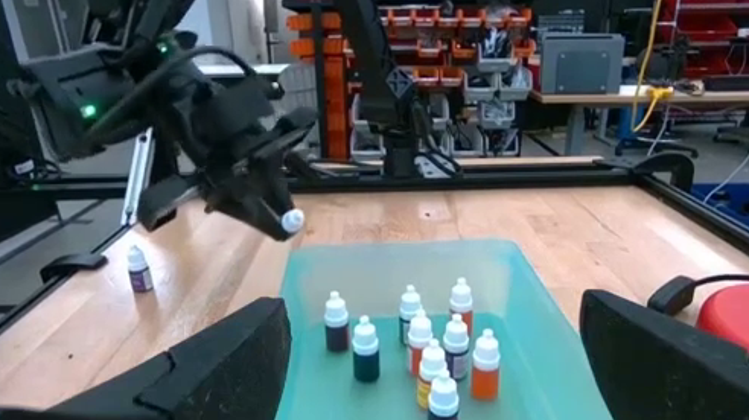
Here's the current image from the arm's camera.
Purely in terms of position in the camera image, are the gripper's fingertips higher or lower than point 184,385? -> Higher.
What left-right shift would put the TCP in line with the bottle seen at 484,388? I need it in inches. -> right by 2.1
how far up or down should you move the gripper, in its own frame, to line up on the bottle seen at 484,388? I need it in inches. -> down by 6.4
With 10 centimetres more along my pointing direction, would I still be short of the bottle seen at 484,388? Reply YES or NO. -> YES.
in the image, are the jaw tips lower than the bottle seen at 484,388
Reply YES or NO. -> NO.
